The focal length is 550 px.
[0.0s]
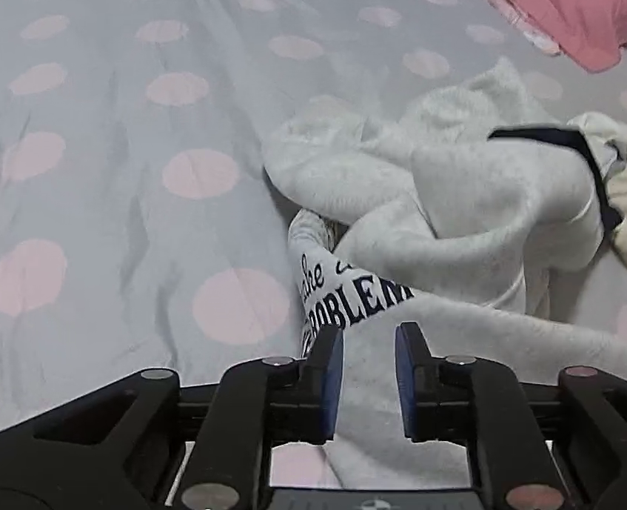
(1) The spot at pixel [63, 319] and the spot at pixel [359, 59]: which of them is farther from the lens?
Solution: the spot at pixel [359, 59]
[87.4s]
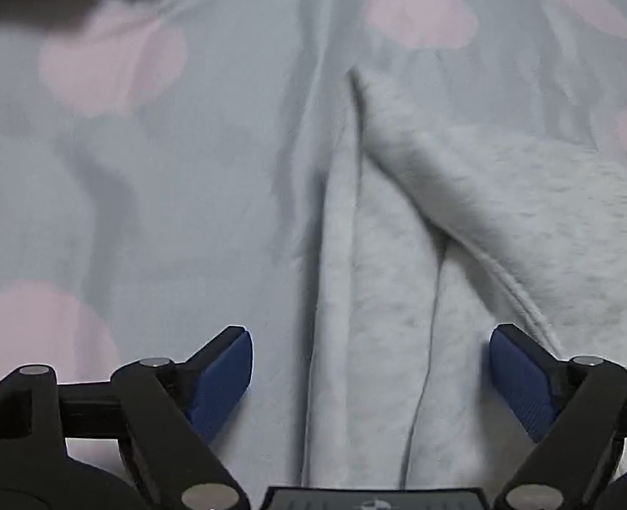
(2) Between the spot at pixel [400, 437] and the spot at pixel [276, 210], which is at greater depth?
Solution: the spot at pixel [276, 210]
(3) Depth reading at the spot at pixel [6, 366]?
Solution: 6.5 inches
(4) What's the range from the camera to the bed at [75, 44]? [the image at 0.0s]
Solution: 25.0 inches
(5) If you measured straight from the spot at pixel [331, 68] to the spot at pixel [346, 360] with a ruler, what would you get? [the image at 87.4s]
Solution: 6.0 inches
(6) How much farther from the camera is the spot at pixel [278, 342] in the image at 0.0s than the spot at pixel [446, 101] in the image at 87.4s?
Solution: 4.8 inches
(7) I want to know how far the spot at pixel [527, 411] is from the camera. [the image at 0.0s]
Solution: 3.1 inches
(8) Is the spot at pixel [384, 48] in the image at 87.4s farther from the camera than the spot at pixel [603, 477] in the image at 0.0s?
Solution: yep
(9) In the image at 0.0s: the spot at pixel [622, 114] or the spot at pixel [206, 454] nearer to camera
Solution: the spot at pixel [206, 454]
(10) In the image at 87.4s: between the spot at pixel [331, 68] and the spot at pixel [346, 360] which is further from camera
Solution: the spot at pixel [331, 68]
